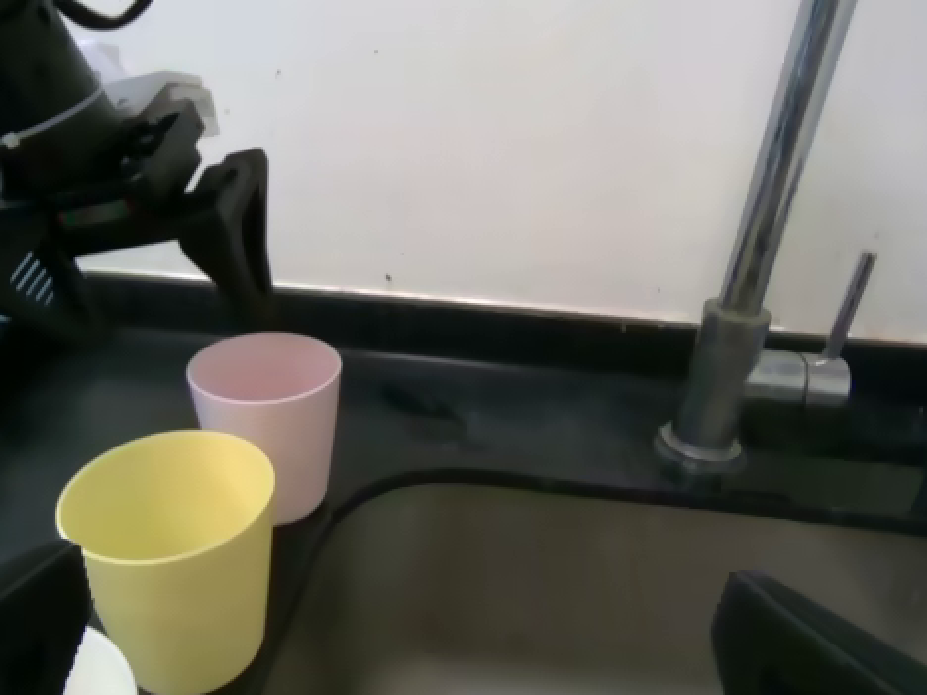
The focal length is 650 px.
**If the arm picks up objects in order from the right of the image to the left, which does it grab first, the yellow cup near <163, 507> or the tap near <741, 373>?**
the tap

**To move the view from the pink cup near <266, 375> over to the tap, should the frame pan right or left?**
right

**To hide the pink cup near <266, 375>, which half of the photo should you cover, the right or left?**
left

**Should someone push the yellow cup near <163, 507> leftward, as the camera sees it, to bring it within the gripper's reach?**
no

